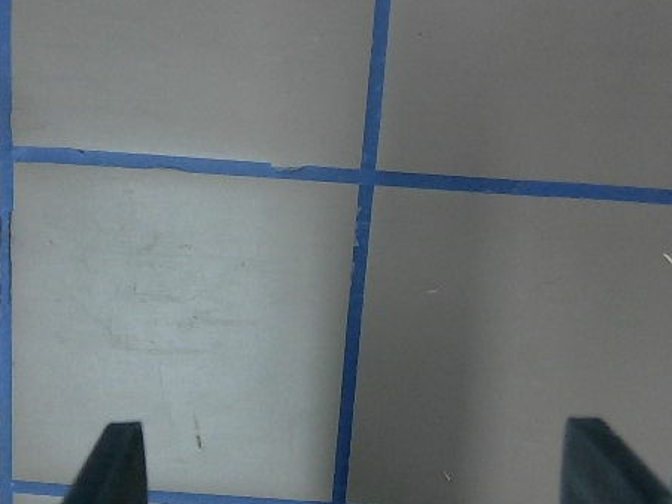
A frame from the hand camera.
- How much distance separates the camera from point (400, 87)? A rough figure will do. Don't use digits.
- four hundred fifty-one millimetres
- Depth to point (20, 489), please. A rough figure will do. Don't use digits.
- four hundred eighty-seven millimetres
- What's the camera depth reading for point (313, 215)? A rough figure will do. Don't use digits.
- four hundred sixty-two millimetres
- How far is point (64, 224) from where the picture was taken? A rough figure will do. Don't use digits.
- four hundred fifty-seven millimetres
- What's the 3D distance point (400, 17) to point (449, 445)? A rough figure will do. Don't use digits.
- two hundred ninety millimetres
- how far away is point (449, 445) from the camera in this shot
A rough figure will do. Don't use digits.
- four hundred ninety-two millimetres
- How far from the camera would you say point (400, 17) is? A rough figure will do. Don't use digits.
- four hundred forty-four millimetres
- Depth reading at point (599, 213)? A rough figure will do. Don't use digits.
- four hundred sixty-eight millimetres
